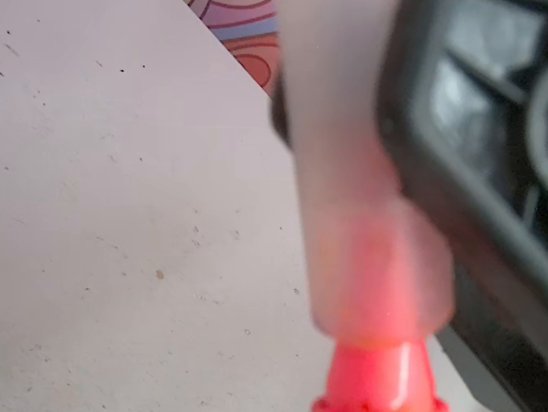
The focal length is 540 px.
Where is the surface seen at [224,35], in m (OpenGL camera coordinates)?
(-0.059, 0.211, -0.807)

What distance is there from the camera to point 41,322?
13.89 inches

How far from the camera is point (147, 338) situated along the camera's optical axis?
38.1 cm

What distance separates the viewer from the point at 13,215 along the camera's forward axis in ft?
1.298

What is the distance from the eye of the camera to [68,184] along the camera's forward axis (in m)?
0.441

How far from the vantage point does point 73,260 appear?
0.395 meters

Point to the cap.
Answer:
(356, 110)

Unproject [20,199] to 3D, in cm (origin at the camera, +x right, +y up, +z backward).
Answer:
(-16.7, 0.0, -40.8)

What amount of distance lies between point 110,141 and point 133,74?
10.9 cm

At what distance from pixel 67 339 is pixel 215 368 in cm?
9.7

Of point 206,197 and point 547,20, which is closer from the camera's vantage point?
point 547,20

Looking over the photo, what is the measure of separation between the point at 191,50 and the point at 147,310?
0.360 metres

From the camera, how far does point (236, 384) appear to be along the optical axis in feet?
1.283

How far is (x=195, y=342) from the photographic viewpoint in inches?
15.70

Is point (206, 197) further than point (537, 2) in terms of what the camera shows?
Yes

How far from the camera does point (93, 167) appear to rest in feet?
1.526

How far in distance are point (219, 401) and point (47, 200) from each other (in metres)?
0.179
